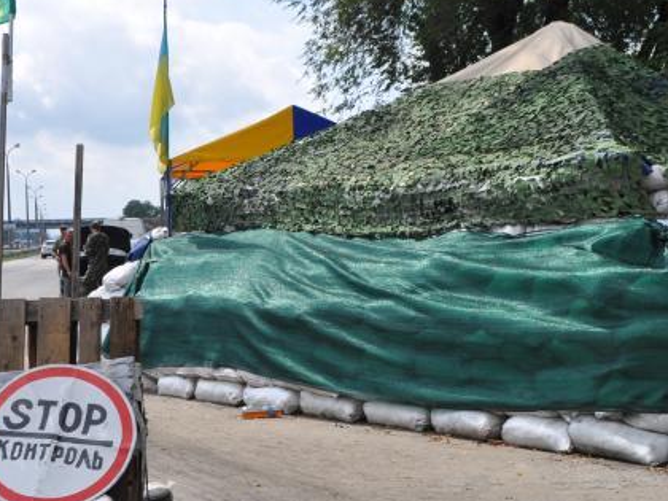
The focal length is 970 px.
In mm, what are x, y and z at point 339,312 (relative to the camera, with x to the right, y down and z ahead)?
(45, 561, 8800)

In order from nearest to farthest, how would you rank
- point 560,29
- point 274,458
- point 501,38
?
1. point 274,458
2. point 560,29
3. point 501,38

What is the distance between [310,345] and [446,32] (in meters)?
13.0

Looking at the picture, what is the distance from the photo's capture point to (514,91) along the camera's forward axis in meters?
12.4

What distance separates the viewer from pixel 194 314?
389 inches

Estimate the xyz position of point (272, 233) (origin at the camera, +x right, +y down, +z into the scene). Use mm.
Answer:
(-712, -201, 11243)

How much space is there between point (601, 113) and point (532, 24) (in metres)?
12.4

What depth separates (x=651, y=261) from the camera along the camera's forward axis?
27.7ft

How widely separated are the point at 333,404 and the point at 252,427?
0.78m

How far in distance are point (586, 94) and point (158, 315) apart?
527 cm

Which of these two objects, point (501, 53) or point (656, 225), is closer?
point (656, 225)

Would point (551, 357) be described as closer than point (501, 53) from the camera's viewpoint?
Yes

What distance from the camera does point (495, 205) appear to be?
984cm

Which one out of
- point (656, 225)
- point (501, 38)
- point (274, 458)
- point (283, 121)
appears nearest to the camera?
point (274, 458)

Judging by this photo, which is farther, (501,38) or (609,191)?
(501,38)

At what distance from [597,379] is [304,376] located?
264 centimetres

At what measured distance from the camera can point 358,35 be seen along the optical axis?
23.1m

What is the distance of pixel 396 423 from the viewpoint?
8.33 meters

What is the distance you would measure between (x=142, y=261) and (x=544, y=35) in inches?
259

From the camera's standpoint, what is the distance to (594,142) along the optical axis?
31.7 feet

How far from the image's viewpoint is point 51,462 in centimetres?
421

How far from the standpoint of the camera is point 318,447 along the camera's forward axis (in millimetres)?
7592

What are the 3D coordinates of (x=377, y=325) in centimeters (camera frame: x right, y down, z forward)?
(37, 65, 854)
